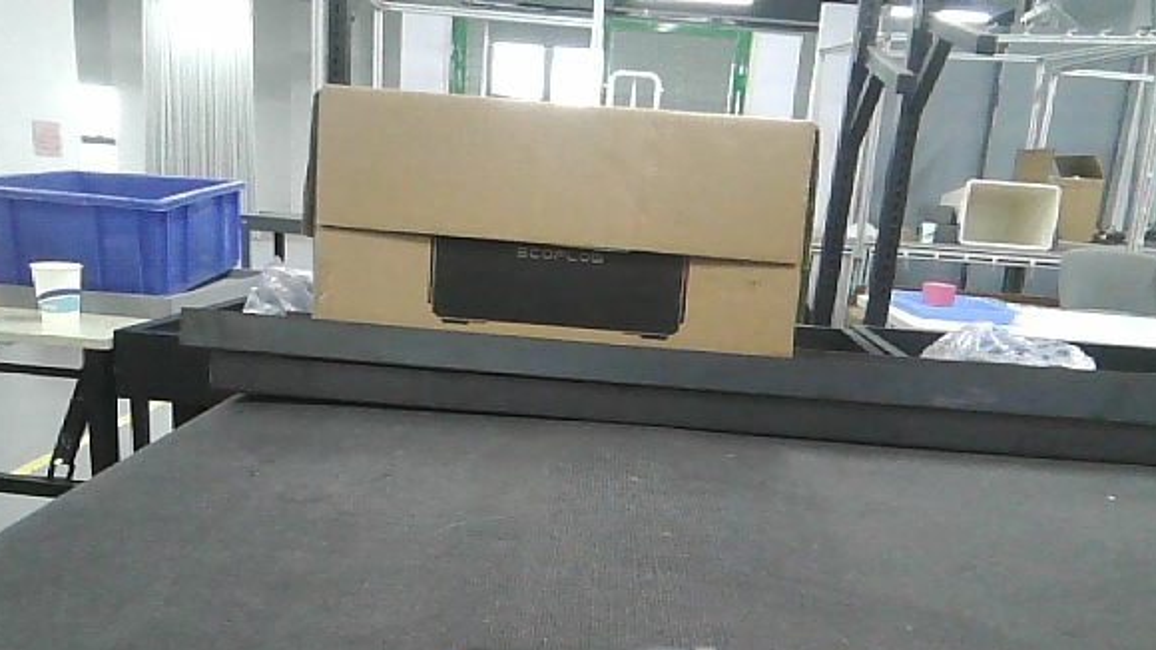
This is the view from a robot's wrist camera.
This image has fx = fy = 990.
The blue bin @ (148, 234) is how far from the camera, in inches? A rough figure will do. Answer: 55
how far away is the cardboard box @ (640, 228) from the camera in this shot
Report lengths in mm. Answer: 906
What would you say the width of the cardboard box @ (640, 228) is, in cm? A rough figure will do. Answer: 20
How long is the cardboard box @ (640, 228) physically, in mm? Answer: 462
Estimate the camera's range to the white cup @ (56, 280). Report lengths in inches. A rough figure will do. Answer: 53
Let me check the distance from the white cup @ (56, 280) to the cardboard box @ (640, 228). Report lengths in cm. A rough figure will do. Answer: 87
